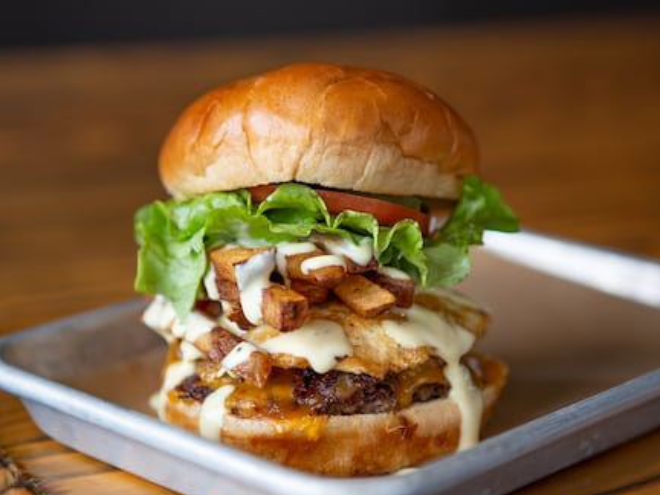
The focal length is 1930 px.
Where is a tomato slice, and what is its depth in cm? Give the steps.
Pixel: (356, 203)
Edge pixels: (249, 188), (430, 219)
Size in pixels = sqrt((430 - 249)^2 + (219 - 188)^2) = 184 px
True size: about 6.3 cm
Depth = focal length * true size / size in pixels = 1930 * 6.3 / 184 = 66.1 cm
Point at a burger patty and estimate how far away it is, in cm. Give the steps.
Pixel: (341, 393)
Edge pixels: (176, 390), (448, 390)
Size in pixels = 448 - 176 = 272 px
True size: about 9.2 cm
Depth = focal length * true size / size in pixels = 1930 * 9.2 / 272 = 65.3 cm
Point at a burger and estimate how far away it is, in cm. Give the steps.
Pixel: (321, 271)
Edge pixels: (287, 66), (352, 475)
Size in pixels = sqrt((352 - 287)^2 + (475 - 66)^2) = 414 px
True size: about 14.2 cm
Depth = focal length * true size / size in pixels = 1930 * 14.2 / 414 = 66.2 cm
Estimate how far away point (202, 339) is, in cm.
67.7
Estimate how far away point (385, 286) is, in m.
0.67
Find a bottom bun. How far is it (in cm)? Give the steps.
Pixel: (347, 434)
Edge pixels: (170, 422), (482, 431)
Size in pixels = sqrt((482 - 170)^2 + (431 - 422)^2) = 312 px
True size: about 10.5 cm
Depth = focal length * true size / size in pixels = 1930 * 10.5 / 312 = 65.0 cm
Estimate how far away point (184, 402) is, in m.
0.67
